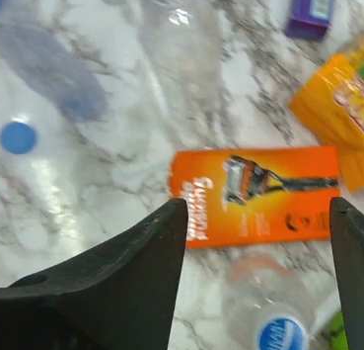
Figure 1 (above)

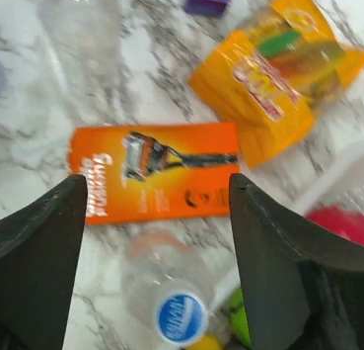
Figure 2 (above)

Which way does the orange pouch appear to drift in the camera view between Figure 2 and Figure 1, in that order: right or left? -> right
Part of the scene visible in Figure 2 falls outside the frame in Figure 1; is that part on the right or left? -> right
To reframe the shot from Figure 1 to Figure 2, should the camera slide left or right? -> right
